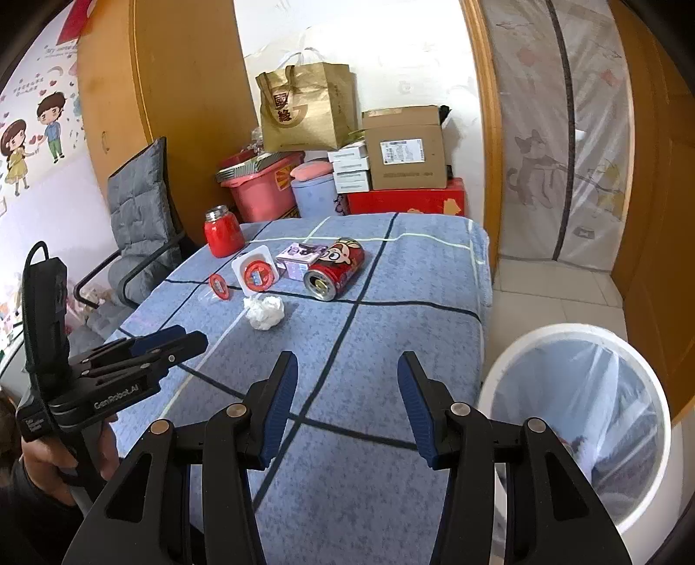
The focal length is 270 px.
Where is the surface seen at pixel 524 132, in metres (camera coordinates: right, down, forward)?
(0.768, -0.685, 0.798)

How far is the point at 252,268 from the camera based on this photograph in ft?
1.237

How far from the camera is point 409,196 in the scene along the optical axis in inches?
31.23

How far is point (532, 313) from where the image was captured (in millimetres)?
896

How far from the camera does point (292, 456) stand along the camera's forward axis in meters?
0.182

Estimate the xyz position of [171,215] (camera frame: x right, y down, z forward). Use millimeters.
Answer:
(-478, -212, 603)

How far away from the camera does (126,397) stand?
10.9 centimetres

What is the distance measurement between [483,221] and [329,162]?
611 millimetres

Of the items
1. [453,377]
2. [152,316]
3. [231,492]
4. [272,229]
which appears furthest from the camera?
[272,229]

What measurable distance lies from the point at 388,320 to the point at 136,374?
244 mm

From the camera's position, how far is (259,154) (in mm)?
894

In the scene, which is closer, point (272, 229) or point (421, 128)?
point (272, 229)

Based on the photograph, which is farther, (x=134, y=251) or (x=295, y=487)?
(x=134, y=251)

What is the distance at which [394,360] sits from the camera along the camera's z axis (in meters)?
0.247

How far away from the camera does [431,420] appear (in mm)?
73

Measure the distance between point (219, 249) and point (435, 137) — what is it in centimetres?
66.0

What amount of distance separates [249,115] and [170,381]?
1.135 metres

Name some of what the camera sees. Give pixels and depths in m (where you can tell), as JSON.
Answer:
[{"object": "crumpled white tissue", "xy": [265, 312], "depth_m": 0.299}, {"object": "red disc", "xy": [220, 287], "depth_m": 0.386}, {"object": "small purple carton", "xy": [300, 259], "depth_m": 0.376}, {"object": "grey padded chair", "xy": [139, 209], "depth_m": 0.569}, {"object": "white lined bin", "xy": [578, 426]}, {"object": "red-ringed lid", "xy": [256, 275], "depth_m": 0.383}]
